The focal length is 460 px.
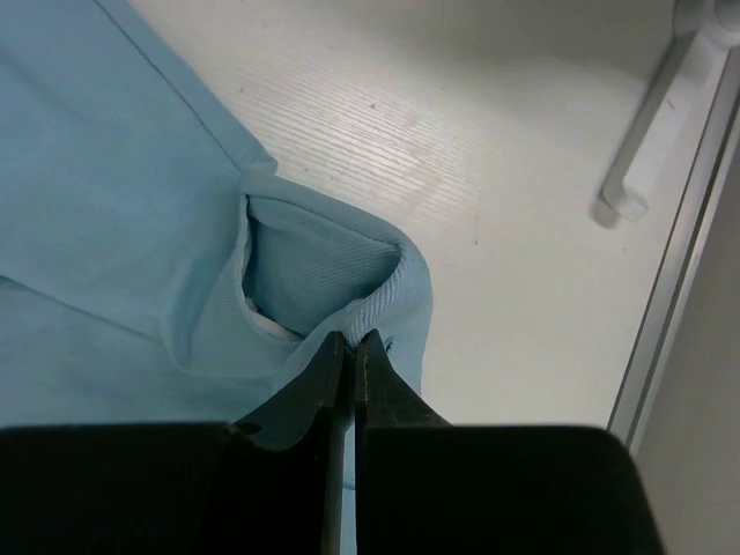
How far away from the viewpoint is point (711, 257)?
42.0cm

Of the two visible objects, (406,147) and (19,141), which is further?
(406,147)

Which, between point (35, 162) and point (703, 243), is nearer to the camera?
point (35, 162)

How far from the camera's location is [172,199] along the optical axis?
0.27m

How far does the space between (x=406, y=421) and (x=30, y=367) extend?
27.7 centimetres

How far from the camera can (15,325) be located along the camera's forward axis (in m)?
0.26

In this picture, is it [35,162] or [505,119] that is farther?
[505,119]

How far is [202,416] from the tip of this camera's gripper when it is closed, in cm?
18.1

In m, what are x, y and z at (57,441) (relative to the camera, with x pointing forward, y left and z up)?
(0.033, 0.023, -0.012)

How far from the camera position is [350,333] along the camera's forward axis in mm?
136

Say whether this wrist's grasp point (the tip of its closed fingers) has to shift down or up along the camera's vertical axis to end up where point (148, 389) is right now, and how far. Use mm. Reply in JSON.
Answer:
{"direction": "down", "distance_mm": 47}

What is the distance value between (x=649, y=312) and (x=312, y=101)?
0.34 meters

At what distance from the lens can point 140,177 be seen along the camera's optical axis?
10.54 inches

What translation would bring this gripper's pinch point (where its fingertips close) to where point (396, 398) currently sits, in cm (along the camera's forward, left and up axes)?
(-6.1, -1.0, -0.3)

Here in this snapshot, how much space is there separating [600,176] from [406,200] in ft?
0.56

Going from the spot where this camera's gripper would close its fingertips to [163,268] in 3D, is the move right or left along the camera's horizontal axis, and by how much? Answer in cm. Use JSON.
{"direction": "left", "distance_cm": 11.9}

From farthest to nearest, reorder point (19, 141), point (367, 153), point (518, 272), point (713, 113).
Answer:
point (713, 113)
point (518, 272)
point (367, 153)
point (19, 141)

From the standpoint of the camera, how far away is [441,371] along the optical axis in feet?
1.14

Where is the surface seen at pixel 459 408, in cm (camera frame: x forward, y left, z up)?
(35.5, -6.8, -9.9)

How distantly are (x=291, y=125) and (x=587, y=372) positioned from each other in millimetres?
310

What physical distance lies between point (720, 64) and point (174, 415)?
524 mm

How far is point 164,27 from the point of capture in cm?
26.9

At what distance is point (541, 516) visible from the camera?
29 millimetres

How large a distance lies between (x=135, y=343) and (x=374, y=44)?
0.810 ft

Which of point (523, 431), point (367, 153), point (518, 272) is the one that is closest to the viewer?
point (523, 431)

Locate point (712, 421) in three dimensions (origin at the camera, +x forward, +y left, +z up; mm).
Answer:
(391, -294, -122)

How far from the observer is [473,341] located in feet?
1.16
